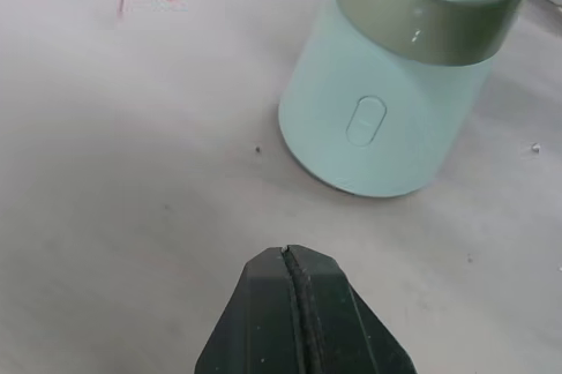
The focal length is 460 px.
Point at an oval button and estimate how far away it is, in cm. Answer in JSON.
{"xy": [366, 119], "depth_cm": 17.1}
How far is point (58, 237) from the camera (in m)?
0.160
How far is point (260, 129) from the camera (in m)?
0.214
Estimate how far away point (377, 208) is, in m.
0.198
